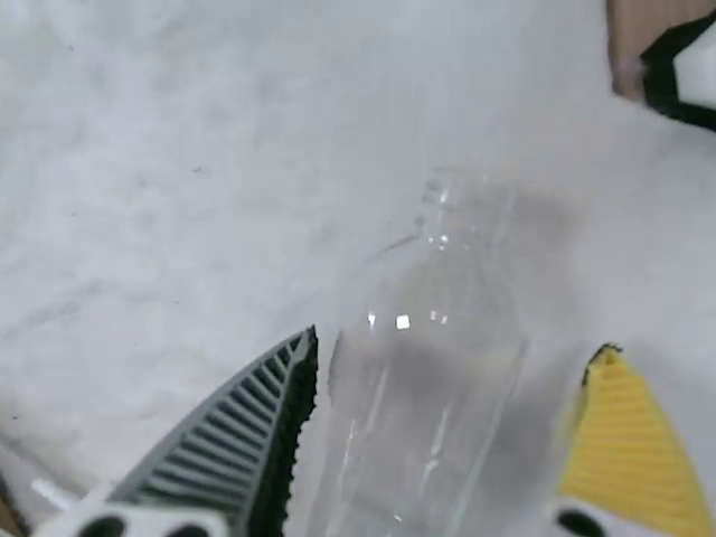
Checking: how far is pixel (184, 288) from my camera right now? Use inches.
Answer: 6.6
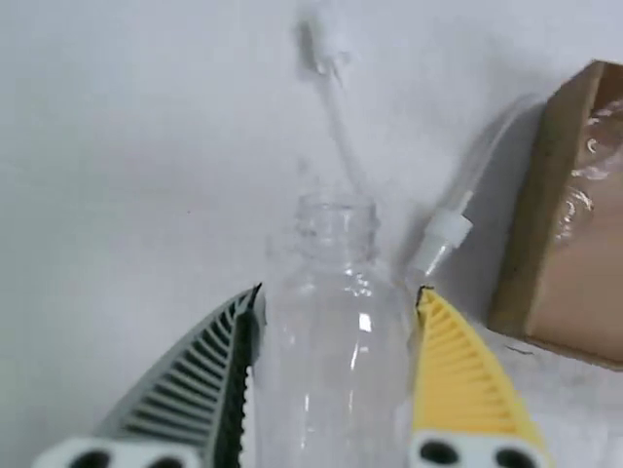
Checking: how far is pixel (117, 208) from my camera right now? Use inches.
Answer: 11.3
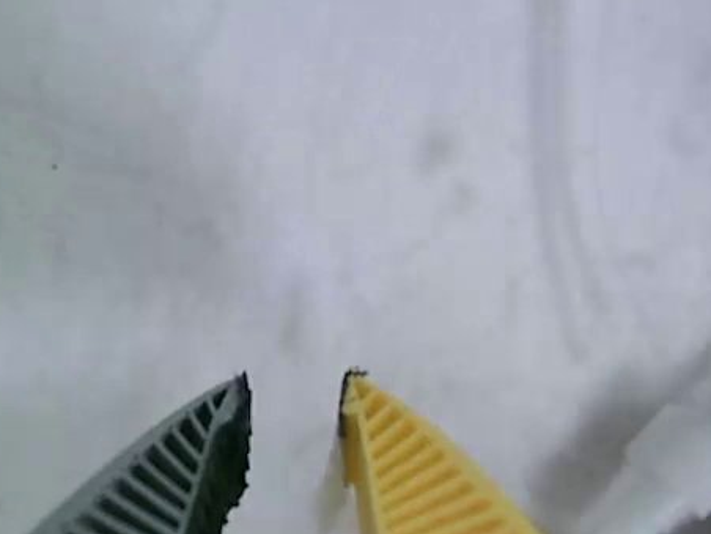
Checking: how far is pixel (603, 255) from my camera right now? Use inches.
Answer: 7.6
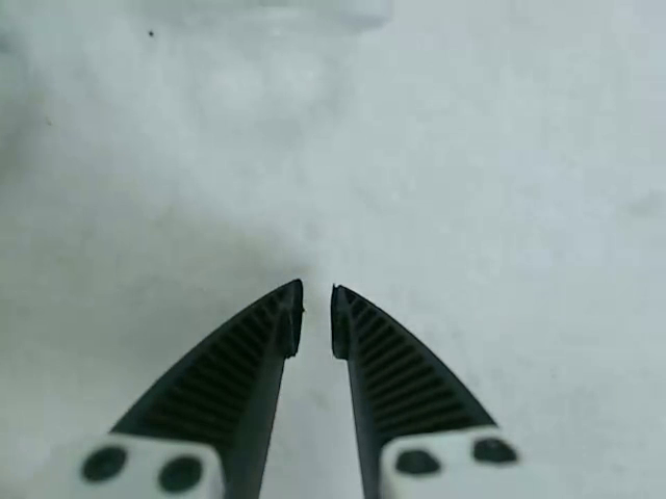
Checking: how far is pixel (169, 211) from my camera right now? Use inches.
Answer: 5.5
